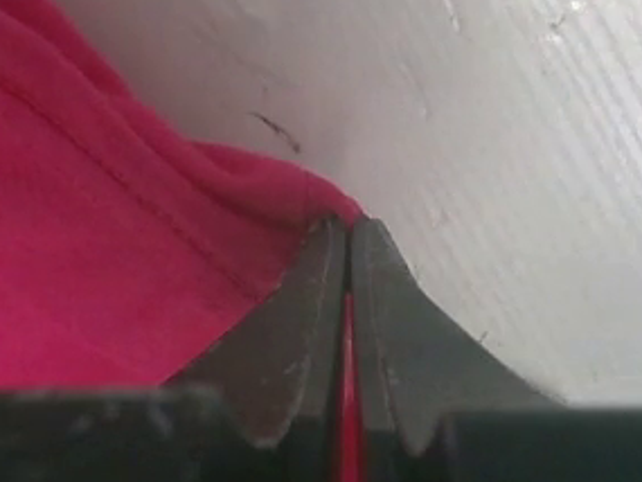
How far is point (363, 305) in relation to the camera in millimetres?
107

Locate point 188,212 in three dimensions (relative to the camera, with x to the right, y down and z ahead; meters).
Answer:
(-0.024, -0.005, 0.162)

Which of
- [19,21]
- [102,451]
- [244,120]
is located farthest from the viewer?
[244,120]

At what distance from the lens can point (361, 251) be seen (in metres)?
0.13

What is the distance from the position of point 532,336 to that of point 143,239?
3.63 inches

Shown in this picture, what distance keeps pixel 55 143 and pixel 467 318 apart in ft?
0.32

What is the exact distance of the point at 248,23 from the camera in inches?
6.87

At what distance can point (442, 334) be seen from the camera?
95 mm

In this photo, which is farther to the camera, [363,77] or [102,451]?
[363,77]

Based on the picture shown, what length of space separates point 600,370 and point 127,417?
18.7 centimetres

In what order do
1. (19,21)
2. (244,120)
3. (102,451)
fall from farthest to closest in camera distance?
(244,120) > (19,21) > (102,451)

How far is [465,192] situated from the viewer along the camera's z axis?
18.7 cm

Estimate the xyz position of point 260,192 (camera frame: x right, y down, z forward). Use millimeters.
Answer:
(-11, -9, 163)

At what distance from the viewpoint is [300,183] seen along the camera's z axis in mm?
164

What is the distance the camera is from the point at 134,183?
0.526ft

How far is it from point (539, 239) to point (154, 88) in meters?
0.09

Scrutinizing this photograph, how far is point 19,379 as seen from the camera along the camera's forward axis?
20.9cm

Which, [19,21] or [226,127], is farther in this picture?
[226,127]

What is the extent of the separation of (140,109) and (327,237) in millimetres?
52

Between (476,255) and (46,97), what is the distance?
0.314ft

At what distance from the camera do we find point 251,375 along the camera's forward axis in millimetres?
85

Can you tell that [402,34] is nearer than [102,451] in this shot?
No

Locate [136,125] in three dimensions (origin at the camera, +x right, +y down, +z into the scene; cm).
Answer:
(-3.4, -2.2, 16.3)
